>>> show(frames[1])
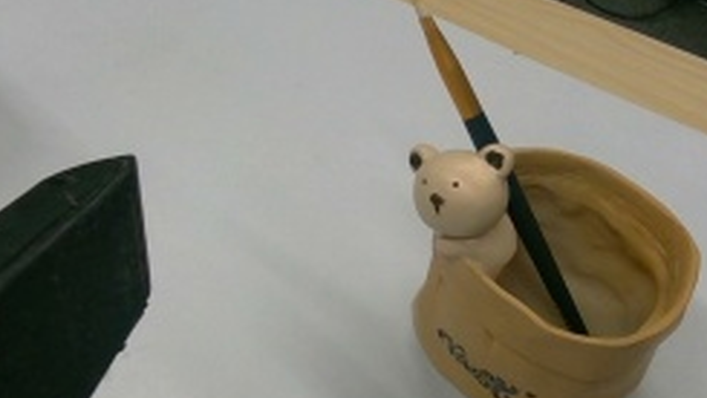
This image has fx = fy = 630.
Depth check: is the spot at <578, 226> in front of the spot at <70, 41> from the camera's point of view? Yes.
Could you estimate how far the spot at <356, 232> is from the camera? Looks like 0.292 meters.
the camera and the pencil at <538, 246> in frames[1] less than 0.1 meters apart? No.
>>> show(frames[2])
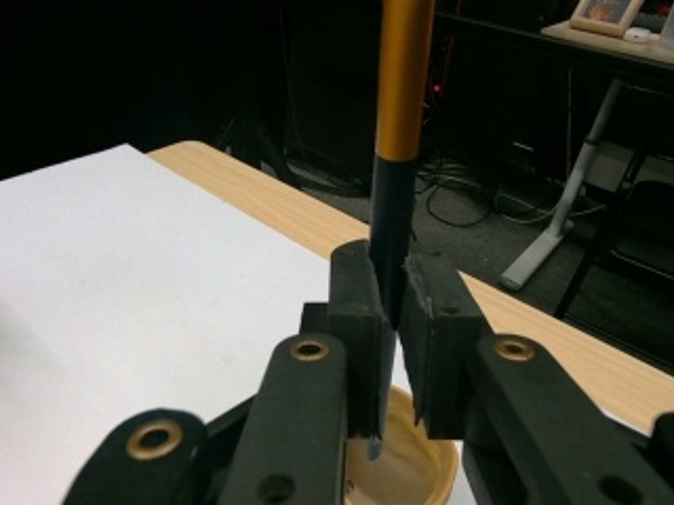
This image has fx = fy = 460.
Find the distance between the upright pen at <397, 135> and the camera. 0.084 meters.
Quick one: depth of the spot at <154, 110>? Approximately 1.302 meters.
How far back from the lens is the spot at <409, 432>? Looks like 0.241 meters.
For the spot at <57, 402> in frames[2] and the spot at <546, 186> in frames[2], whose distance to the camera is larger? The spot at <546, 186> in frames[2], it's more distant.
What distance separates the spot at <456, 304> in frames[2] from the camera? Close to 0.078 meters.
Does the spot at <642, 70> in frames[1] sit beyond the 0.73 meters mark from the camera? No.
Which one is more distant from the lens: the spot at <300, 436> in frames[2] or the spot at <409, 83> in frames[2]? the spot at <409, 83> in frames[2]
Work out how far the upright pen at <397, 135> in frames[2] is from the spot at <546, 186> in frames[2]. Looks like 1.982 meters.
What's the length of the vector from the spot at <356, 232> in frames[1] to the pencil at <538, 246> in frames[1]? Around 0.096 meters, point to point.
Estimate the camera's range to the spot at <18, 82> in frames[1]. Looks like 0.383 meters.
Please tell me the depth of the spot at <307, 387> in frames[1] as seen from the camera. Roughly 0.244 meters from the viewpoint.
